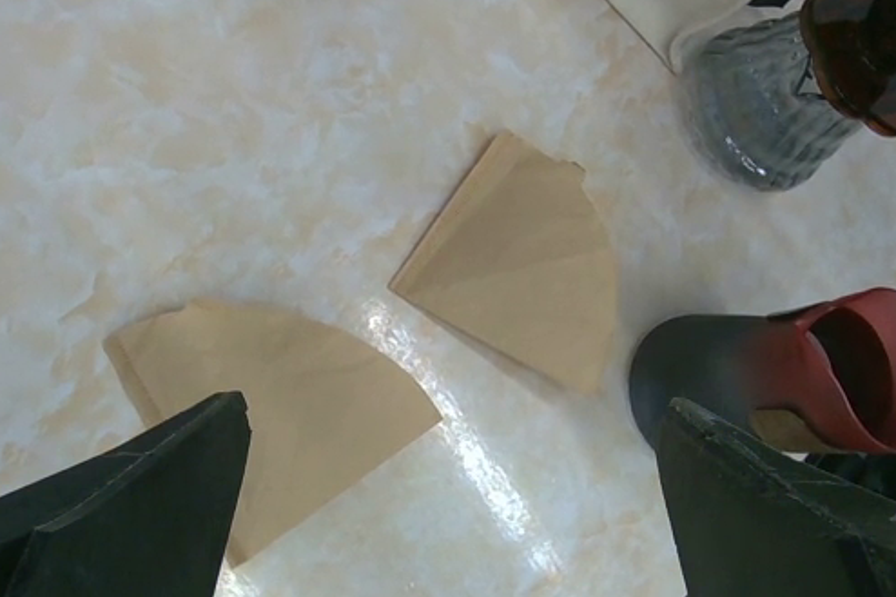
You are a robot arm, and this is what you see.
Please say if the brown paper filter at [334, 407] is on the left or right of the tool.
Hmm, left.

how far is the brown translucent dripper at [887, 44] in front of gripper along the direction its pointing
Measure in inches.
About 10 in, forward only.

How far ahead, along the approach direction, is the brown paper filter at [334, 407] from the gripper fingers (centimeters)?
10 cm along the approach axis.

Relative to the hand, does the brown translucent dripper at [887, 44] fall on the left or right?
Confirmed: right.

